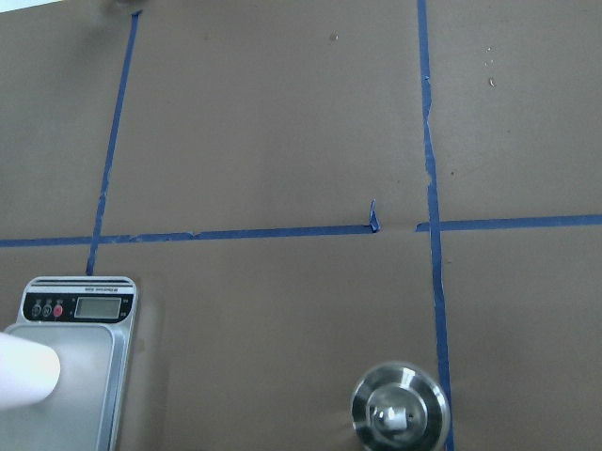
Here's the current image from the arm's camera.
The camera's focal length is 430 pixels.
The z-distance from the camera to the spot at <393, 256> is 438 millimeters.
Relative to the camera, the spot at <117, 77> sits at a depth of 602 millimeters.
As the crow flies, the spot at <433, 117> to the spot at <8, 384> is 491 millimeters.
The distance from the camera to the spot at <22, 285> exceeds that to the spot at <8, 384> by 138 millimeters.
The depth of the spot at <433, 117> is 476 millimeters.
Measured from the camera, the spot at <444, 231> is 434 millimeters away.
